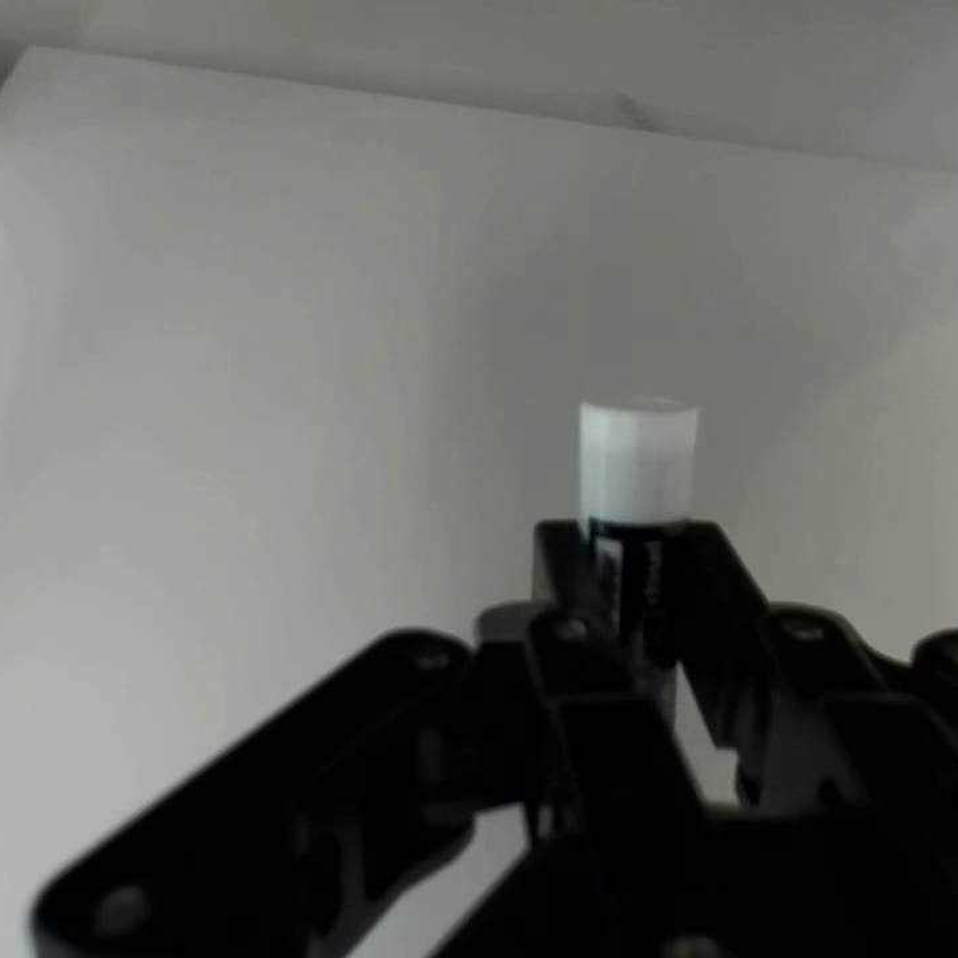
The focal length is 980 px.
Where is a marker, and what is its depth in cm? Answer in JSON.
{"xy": [638, 434], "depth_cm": 15.4}
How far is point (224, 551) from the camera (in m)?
0.262
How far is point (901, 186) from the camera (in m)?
0.380
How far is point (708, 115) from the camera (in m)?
0.451
